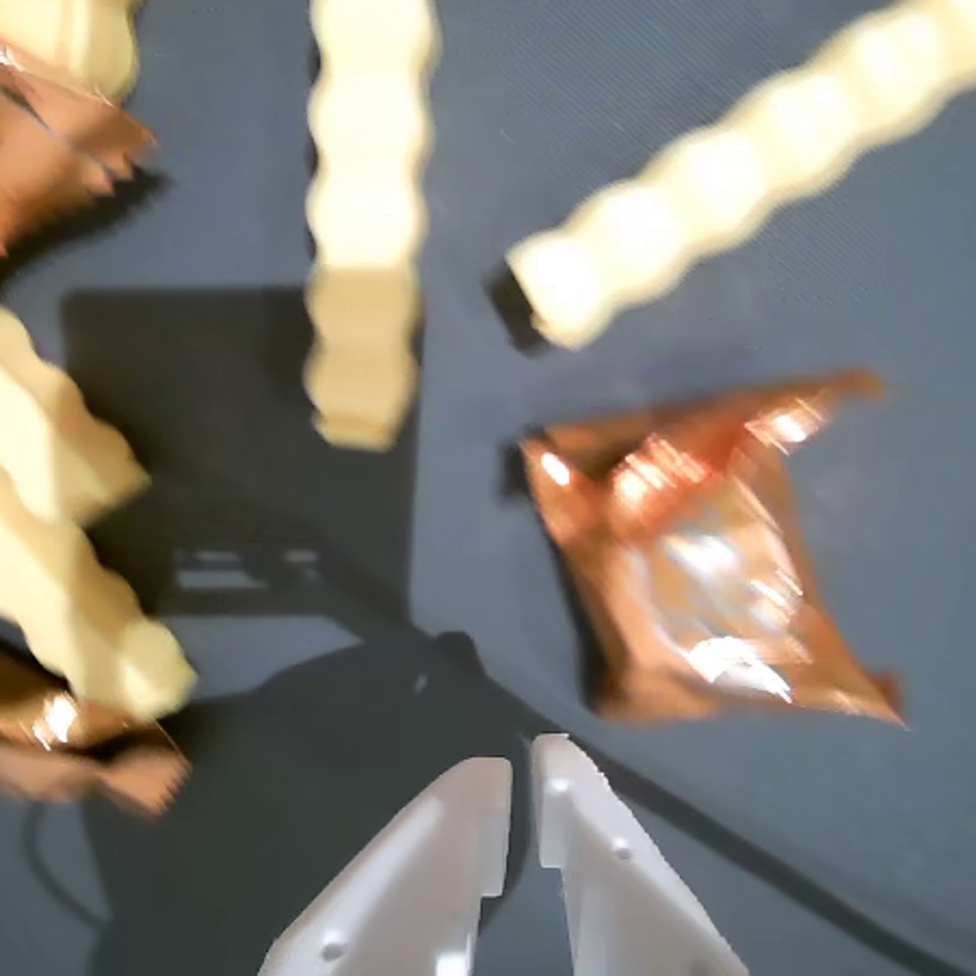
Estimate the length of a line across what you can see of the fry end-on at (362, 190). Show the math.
True size ≈ 1.6 cm
Endpoints: (309, 187), (422, 194)
Size in the image = √((422 − 309)² + (194 − 187)²) = 113 px
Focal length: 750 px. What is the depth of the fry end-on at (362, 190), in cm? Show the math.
Distance = focal length × true size ÷ size in the image = 750 × 1.6 ÷ 113 = 10.6 cm
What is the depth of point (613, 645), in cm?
11.2
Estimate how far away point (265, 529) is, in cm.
12.7
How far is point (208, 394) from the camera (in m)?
0.120
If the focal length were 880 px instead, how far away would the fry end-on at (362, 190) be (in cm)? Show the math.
Distance = focal length × true size ÷ size in the image = 880 × 1.6 ÷ 113 = 12.5 cm
